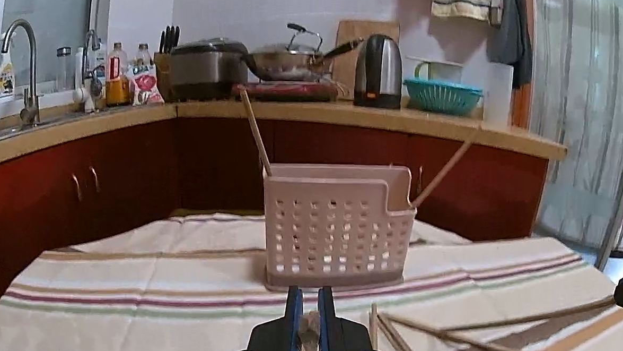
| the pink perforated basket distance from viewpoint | 37cm |
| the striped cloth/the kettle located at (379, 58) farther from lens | the kettle |
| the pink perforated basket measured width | 18cm |
